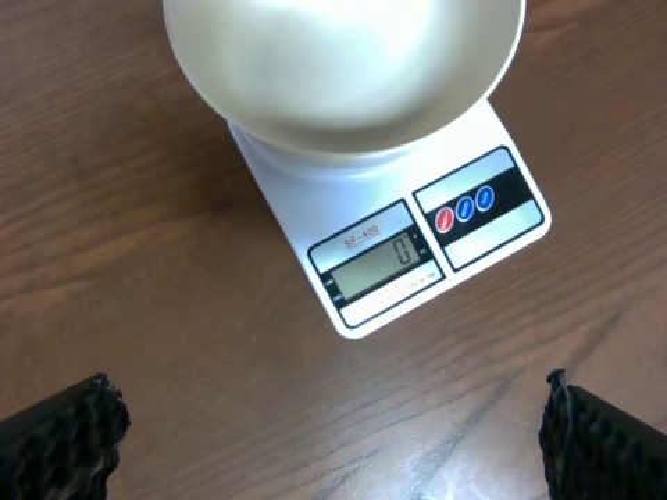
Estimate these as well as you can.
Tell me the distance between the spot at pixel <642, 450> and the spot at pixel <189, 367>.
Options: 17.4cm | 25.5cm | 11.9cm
25.5cm

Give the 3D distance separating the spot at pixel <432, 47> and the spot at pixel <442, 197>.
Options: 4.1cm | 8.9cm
8.9cm

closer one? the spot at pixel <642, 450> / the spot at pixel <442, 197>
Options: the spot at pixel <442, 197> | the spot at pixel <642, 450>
the spot at pixel <642, 450>

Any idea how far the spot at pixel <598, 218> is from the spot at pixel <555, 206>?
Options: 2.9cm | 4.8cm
2.9cm

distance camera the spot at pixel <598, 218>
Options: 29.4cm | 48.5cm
29.4cm

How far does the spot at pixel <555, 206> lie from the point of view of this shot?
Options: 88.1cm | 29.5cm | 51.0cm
29.5cm

